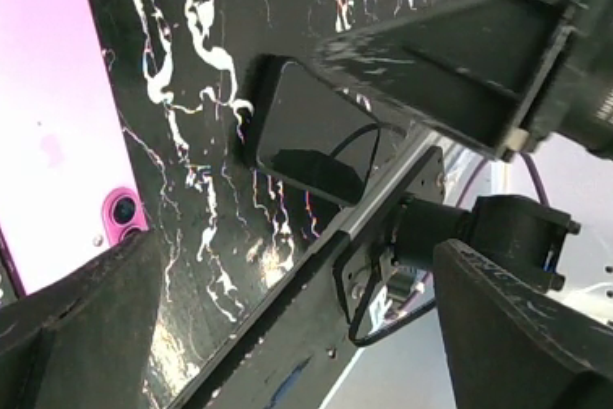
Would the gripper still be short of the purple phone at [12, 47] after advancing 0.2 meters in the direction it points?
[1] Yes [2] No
2

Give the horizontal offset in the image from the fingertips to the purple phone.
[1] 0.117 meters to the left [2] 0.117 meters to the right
1

